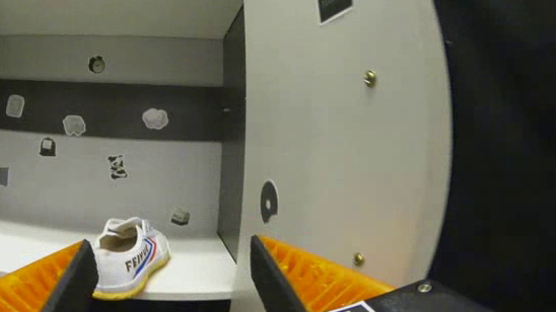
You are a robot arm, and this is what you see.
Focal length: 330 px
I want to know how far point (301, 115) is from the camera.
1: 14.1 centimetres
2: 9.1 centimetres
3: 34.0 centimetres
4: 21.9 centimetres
4
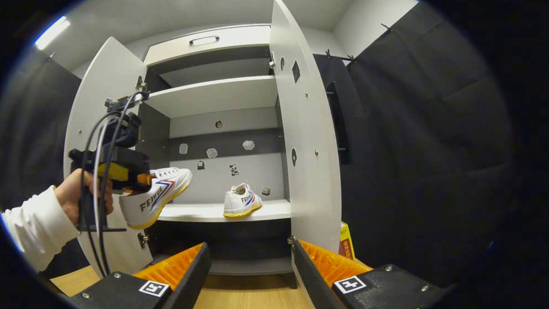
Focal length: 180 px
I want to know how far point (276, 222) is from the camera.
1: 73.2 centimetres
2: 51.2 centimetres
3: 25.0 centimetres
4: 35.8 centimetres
1
